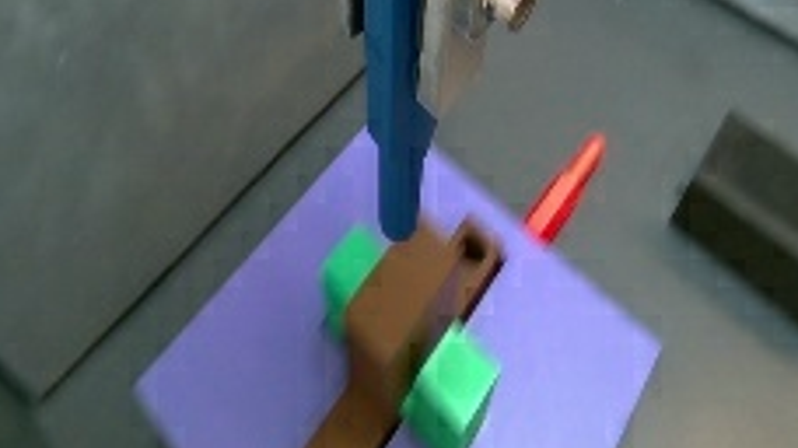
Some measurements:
Between the purple board and the green block at <449, 400>, the one that comes first in depth is the green block.
Tip to tip, the green block at <449, 400> measures about 57mm.
